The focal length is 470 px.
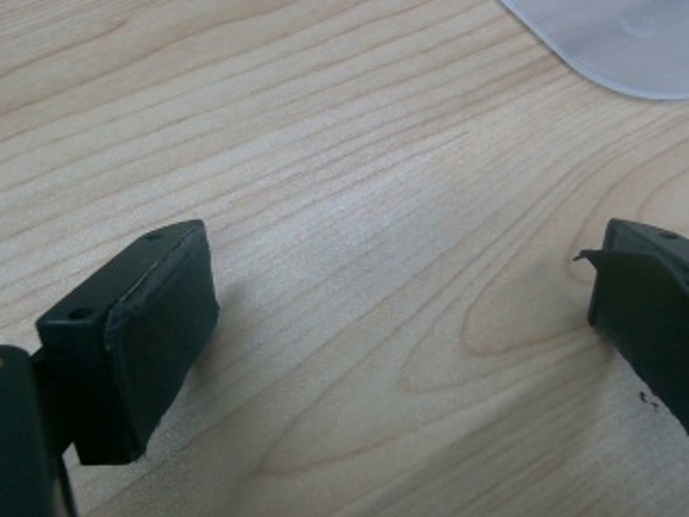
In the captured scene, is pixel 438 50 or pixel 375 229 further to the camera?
pixel 438 50

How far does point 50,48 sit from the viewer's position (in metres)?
0.14

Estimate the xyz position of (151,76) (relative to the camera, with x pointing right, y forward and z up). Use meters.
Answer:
(-0.053, 0.130, 0.050)

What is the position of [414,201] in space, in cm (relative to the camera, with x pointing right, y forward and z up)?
(1.7, 11.2, 1.4)

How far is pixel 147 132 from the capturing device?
0.12m

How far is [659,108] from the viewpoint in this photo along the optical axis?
0.12 meters

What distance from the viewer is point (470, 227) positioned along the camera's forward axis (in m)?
0.11

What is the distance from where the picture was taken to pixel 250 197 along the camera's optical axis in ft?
0.37

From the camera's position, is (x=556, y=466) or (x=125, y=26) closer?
(x=556, y=466)

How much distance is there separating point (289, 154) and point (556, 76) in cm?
7.7

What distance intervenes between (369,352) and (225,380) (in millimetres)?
30

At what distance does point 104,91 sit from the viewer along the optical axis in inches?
5.07

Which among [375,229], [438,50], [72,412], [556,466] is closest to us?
[72,412]

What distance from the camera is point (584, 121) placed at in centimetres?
12.0

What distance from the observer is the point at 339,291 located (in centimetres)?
10.4

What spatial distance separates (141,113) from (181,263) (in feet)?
0.21

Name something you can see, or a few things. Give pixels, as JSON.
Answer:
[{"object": "clear box", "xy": [668, 42]}]

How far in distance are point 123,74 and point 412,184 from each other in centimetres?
8.6
